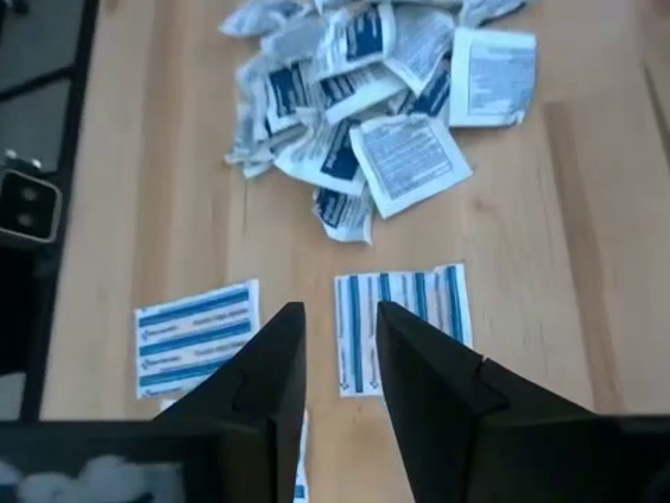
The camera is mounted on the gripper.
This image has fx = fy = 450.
Input: The point at (10, 94) is how far from the camera in metres? No need to be exact.
Output: 1.79 metres
Input: Estimate how far from the lens the point at (282, 101) is. (in metres) No need to be exact.
Output: 0.26 metres
Input: distance from camera to the point at (205, 410) in metres? No need to be exact.
Output: 0.06 metres
Input: Distance of the point at (595, 343) from the lens in metres? No need to be exact.
Output: 0.20 metres
